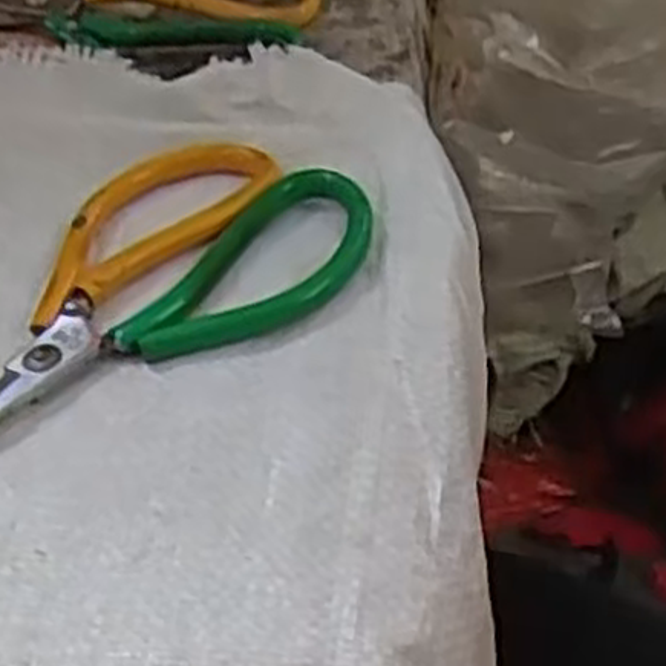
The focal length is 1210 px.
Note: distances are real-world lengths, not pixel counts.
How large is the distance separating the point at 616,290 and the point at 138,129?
691 mm

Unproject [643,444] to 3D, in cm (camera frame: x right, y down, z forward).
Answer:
(30.5, 11.0, 119.9)

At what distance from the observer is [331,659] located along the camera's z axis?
0.29m

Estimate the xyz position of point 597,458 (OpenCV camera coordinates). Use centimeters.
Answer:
(26.1, 12.4, 120.6)

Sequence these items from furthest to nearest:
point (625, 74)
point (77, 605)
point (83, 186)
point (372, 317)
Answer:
point (625, 74)
point (83, 186)
point (372, 317)
point (77, 605)

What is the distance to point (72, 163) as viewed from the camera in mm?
457

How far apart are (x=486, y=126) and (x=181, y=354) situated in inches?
24.44

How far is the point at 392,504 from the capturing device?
1.089 feet

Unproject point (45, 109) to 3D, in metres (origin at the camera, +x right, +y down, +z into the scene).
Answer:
(-0.114, -0.088, 0.477)

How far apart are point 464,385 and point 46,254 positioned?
6.16 inches

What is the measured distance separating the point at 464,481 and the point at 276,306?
0.08m

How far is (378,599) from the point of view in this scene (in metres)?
0.31

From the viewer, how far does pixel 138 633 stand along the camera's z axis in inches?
11.99

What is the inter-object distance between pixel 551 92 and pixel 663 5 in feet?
0.39

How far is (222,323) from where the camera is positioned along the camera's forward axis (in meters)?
0.38

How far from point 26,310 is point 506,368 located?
25.83 inches

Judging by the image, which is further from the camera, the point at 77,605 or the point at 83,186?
the point at 83,186

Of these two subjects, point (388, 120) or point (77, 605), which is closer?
point (77, 605)

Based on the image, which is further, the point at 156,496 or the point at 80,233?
the point at 80,233

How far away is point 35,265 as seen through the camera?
41.8 cm

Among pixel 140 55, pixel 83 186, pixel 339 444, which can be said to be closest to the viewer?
pixel 339 444

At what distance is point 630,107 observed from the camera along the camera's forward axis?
0.97 m

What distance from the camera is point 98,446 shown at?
1.163 feet
